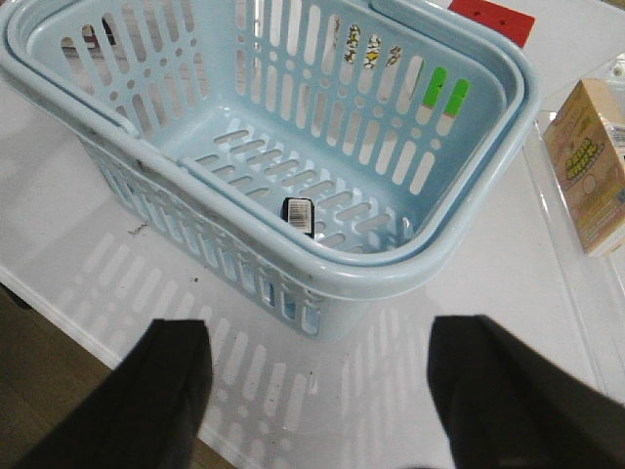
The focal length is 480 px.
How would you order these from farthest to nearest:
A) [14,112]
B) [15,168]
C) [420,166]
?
[14,112] > [15,168] > [420,166]

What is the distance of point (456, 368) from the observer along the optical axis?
0.304 ft

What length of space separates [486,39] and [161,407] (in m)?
0.33

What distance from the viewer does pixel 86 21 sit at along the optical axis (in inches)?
13.49

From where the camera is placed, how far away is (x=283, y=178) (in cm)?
47.6

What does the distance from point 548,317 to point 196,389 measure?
40.6 cm

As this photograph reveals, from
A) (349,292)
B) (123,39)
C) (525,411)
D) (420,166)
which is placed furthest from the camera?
(420,166)

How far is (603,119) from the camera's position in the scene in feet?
1.45

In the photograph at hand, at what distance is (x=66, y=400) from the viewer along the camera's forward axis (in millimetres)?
1127

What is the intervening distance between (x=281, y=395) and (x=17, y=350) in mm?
1076

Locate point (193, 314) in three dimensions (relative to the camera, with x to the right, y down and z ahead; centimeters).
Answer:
(-9.7, 7.6, 40.3)

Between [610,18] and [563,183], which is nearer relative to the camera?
[563,183]

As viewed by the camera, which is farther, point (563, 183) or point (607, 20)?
point (607, 20)

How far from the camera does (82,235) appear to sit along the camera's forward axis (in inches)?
17.03

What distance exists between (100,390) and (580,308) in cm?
44.9

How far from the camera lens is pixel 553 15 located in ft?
2.23

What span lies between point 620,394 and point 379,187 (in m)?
0.27

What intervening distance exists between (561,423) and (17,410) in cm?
131.2

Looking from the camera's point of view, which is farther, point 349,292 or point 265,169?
point 265,169

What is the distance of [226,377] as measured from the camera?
37.7 centimetres

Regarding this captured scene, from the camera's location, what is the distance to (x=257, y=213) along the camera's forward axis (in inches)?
9.34

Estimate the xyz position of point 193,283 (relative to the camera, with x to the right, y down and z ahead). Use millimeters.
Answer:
(-100, 52, 416)

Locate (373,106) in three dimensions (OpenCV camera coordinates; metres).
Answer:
(0.055, -0.100, 0.411)
